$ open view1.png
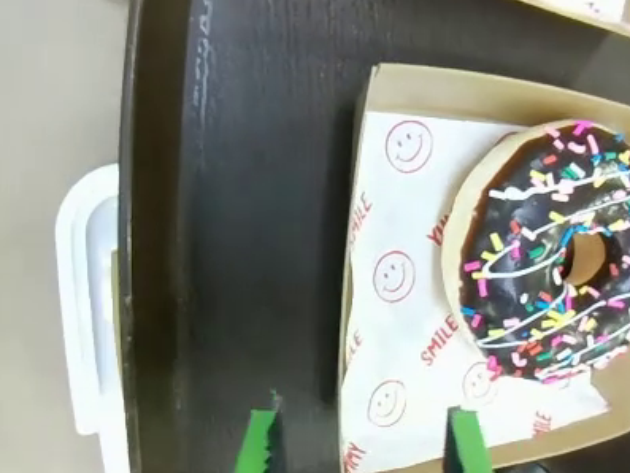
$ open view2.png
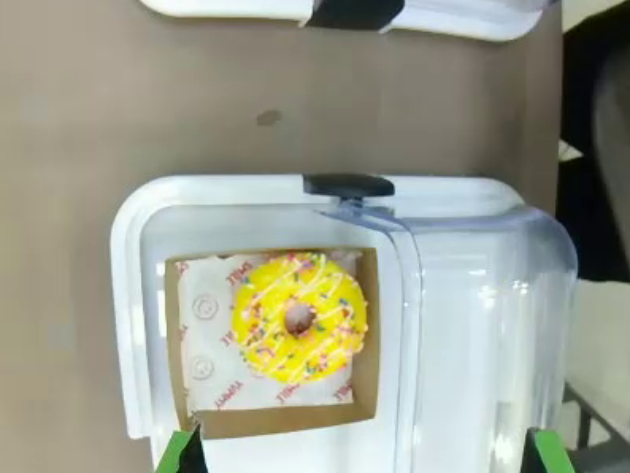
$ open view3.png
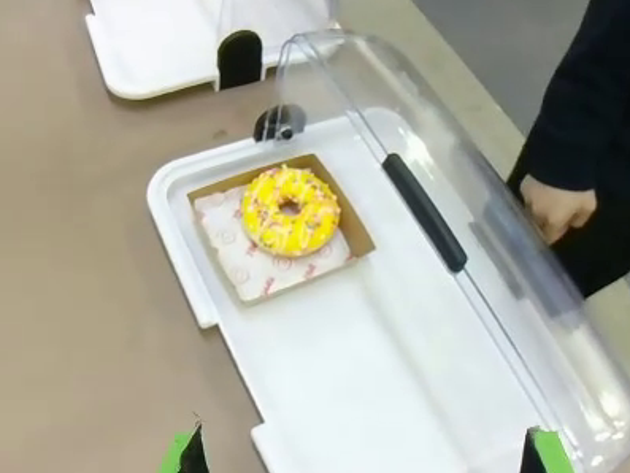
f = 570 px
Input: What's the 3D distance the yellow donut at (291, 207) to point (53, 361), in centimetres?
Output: 27.1 cm.
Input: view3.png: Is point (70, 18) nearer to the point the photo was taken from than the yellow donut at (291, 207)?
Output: No.
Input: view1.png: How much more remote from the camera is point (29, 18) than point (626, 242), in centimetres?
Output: 14.6 cm.
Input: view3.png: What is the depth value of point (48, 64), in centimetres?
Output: 66.1 cm.
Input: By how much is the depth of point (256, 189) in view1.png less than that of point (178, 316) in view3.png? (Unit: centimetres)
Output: 33.3 cm.
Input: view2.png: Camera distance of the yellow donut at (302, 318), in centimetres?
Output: 39.1 cm.
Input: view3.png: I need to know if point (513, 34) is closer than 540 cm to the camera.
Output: Yes.
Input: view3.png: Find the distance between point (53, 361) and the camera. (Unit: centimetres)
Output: 47.2 cm.
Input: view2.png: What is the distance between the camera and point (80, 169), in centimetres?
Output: 37.0 cm.
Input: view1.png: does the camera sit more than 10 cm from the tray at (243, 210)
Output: Yes.
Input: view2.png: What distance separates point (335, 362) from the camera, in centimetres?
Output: 38.7 cm.
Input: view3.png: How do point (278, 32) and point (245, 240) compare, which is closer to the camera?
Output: Point (245, 240).
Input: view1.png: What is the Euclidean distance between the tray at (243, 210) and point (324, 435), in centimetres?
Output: 8.6 cm.
